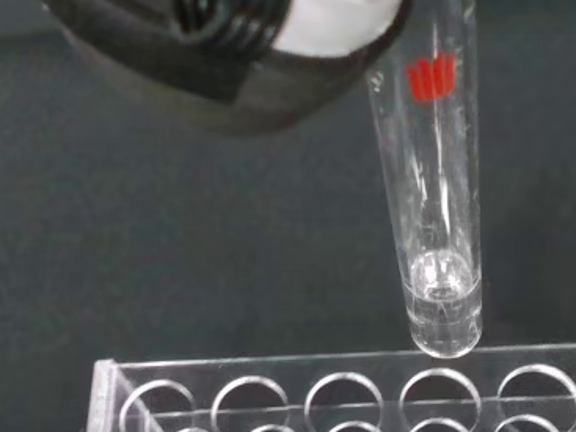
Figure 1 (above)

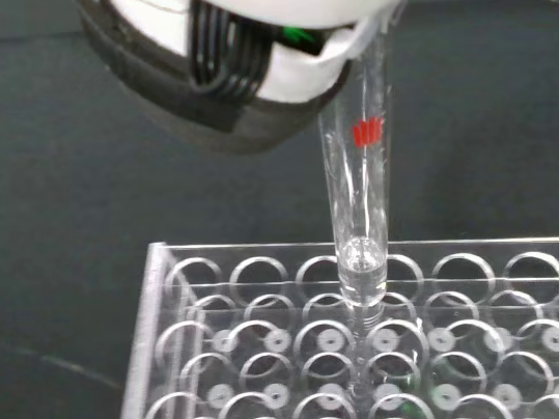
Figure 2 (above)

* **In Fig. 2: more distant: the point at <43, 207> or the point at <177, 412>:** the point at <43, 207>
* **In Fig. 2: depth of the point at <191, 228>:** 320 mm
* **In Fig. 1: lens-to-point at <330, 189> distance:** 357 mm
